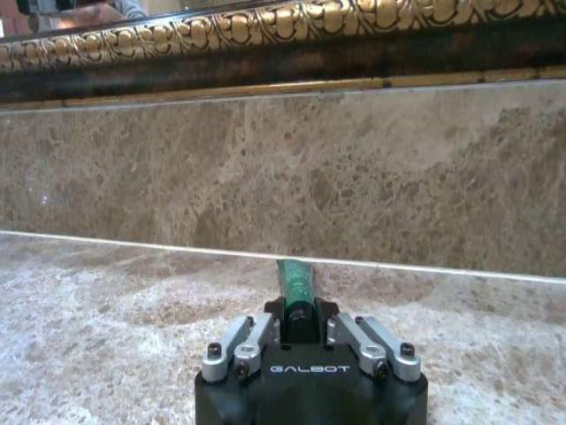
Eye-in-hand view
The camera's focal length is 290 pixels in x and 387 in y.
Could you estimate how far the countertop located at (106, 318) is from the camera (cm)? Round it. 24
Could you estimate how far the green stick located at (295, 282) is from the camera (cm)? Round it. 23
Could you estimate how far the marble backsplash located at (283, 176) is from the camera (cm)? Round it. 28
Could you estimate how far point (227, 387) is from the camera (cm)? Round it. 12
Could you estimate how far point (121, 113) is from the camera (cm)? Round it. 31
Could you estimate how far point (278, 170) is from the camera (cm)? Round it. 28
Check: point (49, 103) nearer than 50 centimeters to camera? Yes
depth of point (409, 352)
Give it in cm. Round it. 13
